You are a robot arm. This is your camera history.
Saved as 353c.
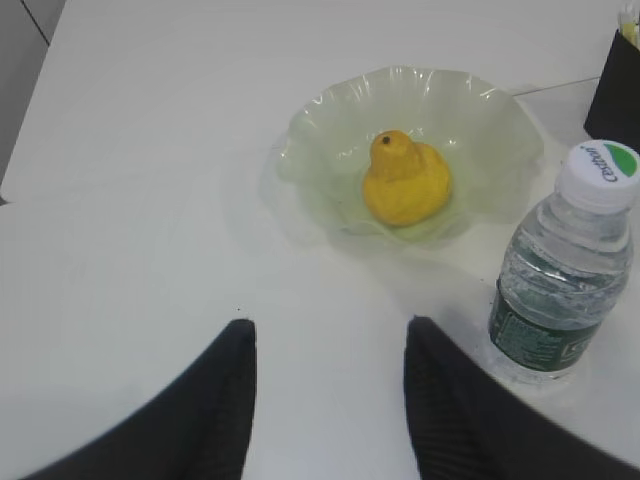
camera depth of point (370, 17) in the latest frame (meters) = 0.667
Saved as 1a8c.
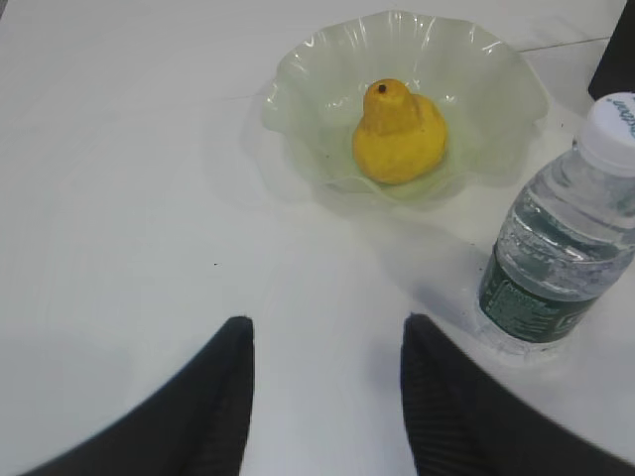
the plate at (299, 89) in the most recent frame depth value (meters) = 0.432
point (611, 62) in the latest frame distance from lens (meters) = 0.422
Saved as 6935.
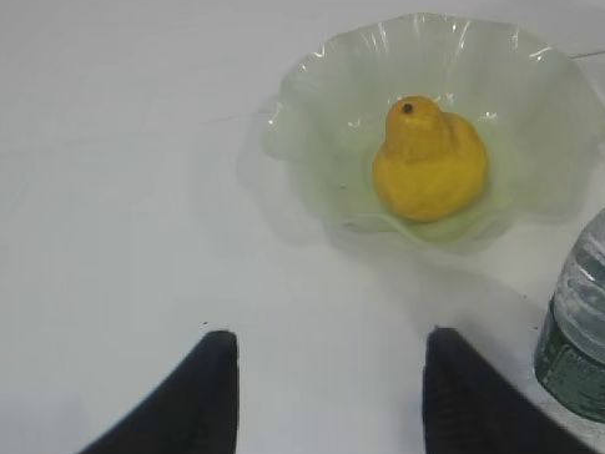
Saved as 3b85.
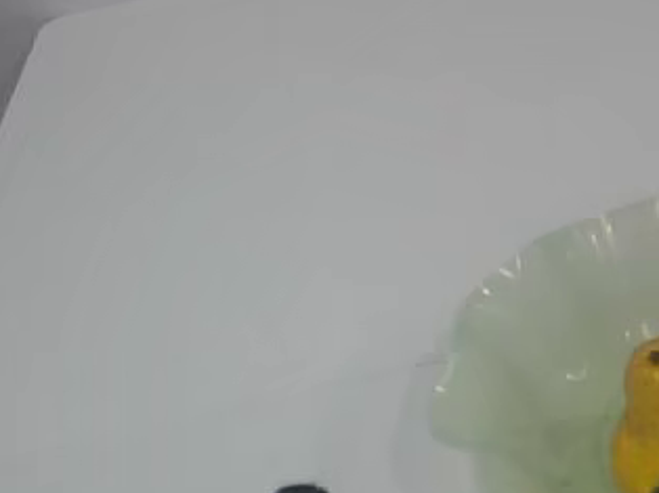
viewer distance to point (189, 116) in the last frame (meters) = 0.817
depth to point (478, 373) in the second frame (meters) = 0.091
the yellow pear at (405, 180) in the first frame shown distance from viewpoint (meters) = 0.390
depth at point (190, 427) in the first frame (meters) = 0.073
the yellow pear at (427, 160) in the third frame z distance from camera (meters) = 0.366
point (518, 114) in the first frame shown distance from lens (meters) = 0.433
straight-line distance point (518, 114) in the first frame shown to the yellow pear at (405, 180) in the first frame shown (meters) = 0.130
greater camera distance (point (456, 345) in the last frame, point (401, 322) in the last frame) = point (401, 322) in the last frame
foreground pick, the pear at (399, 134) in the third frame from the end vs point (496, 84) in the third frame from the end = pear at (399, 134) in the third frame from the end
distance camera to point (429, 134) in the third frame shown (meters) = 0.355
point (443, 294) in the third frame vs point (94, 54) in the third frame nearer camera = point (443, 294) in the third frame
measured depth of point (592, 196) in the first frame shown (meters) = 0.214
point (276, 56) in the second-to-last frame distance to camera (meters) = 0.547
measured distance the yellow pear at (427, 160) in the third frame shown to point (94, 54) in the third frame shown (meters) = 0.365
